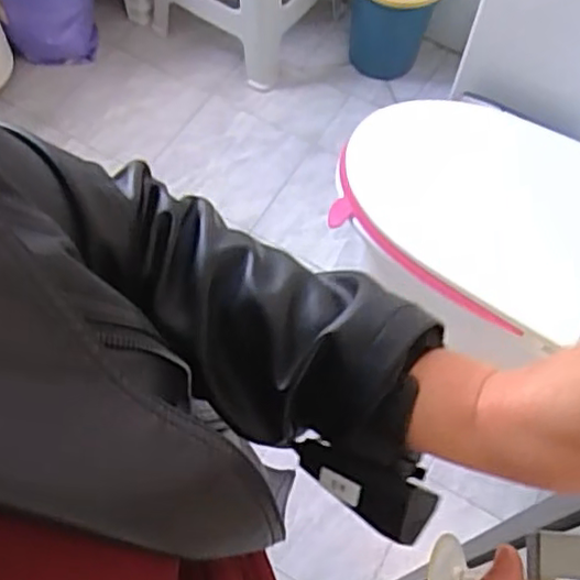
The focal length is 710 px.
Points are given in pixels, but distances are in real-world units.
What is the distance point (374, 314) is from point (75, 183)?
5.88 inches

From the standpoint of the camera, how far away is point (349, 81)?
177.6cm

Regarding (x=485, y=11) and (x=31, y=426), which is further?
(x=485, y=11)

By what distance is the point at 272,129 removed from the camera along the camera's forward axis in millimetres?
1668

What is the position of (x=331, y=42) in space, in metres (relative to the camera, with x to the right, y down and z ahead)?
(0.105, -0.621, 1.813)

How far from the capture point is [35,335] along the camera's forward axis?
22.0 cm

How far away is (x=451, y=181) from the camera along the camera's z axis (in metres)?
1.275

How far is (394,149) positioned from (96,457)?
1120 millimetres

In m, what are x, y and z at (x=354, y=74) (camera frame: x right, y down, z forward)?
(0.161, -0.532, 1.781)

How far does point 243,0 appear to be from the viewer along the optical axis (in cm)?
168.4

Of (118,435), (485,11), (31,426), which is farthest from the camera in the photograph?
(485,11)

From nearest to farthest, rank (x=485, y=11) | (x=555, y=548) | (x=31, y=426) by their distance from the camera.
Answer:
(x=31, y=426) < (x=555, y=548) < (x=485, y=11)

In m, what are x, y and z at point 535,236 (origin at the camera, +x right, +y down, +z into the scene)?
(0.428, -0.093, 1.241)

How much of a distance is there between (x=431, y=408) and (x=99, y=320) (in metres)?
0.156

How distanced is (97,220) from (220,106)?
1448 millimetres

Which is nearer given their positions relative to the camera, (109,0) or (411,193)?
(411,193)

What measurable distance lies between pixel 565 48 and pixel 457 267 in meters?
0.510

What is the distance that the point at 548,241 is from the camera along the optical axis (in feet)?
4.052

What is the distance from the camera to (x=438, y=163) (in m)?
1.268

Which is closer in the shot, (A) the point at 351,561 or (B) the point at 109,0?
(A) the point at 351,561

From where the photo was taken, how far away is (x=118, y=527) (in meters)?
0.216

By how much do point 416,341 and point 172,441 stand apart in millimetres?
130

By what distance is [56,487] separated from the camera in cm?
20.5
